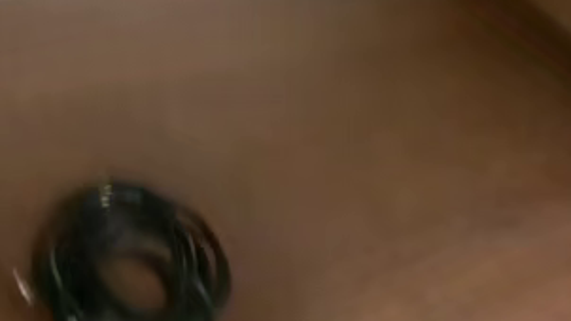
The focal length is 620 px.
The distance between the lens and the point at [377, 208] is 57cm.
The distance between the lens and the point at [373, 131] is 63cm.
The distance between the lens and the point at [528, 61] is 87cm.
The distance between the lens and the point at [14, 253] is 39cm.
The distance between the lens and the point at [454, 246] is 58cm.
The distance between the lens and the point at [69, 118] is 48cm.
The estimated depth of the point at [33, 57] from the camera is 50cm.
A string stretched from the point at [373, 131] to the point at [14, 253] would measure 37cm.
